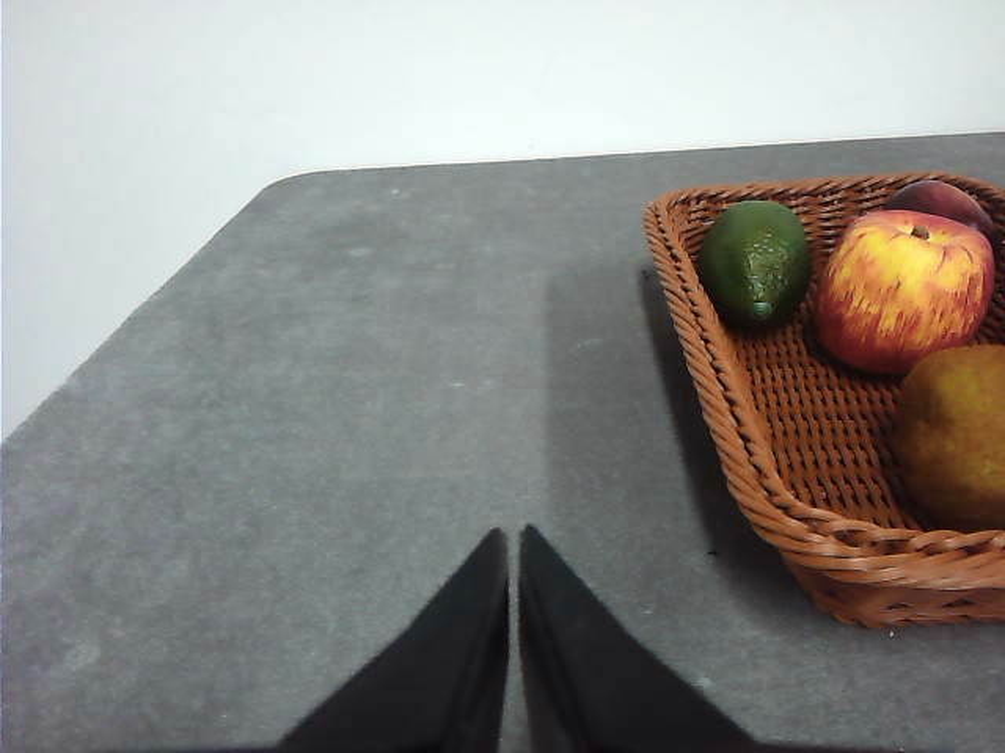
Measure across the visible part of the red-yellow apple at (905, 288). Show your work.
Physical size ≈ 7.4 cm
Endpoints: (880, 373), (927, 215)
Size in pixels = √((927 - 880)² + (373 - 215)²) = 165 px
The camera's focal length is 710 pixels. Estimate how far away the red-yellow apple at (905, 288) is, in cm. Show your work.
Depth = focal length × physical size / size in pixels = 710 × 7.4 / 165 = 31.8 cm
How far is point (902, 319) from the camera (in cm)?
30.2
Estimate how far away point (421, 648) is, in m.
0.083
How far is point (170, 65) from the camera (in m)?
0.668
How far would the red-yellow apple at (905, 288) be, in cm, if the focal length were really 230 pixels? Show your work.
Depth = focal length × physical size / size in pixels = 230 × 7.4 / 165 = 10.3 cm
